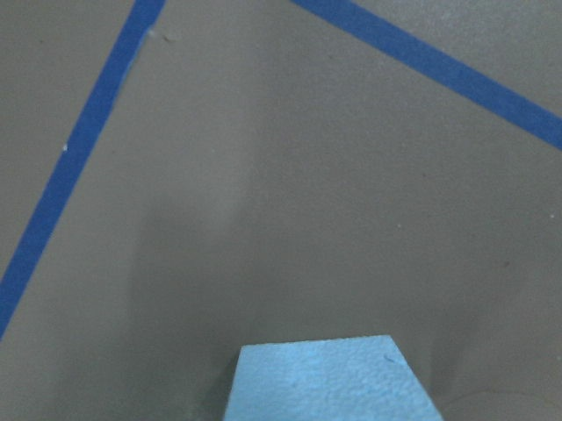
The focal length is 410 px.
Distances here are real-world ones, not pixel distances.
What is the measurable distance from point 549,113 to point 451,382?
0.353 feet

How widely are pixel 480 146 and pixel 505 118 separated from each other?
1.3 centimetres

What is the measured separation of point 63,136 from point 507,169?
163 mm

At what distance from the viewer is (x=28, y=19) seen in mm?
144

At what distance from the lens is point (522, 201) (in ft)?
0.49

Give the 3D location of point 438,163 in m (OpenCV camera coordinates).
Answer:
(0.058, -0.017, 0.148)

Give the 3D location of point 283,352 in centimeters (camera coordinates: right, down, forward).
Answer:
(0.1, 5.2, 14.6)

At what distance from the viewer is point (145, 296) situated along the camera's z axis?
0.16m

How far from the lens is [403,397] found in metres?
0.11

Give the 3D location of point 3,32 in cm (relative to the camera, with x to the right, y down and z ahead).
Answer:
(-9.9, -6.4, 14.4)

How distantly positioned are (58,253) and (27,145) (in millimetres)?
42

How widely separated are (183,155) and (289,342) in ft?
0.27

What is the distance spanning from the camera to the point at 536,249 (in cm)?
15.1

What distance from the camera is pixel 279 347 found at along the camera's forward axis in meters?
0.15

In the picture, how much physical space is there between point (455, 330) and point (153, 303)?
0.383 feet

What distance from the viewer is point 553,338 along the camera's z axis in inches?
6.12

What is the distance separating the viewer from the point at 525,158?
14.7 centimetres

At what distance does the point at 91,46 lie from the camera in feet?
0.47
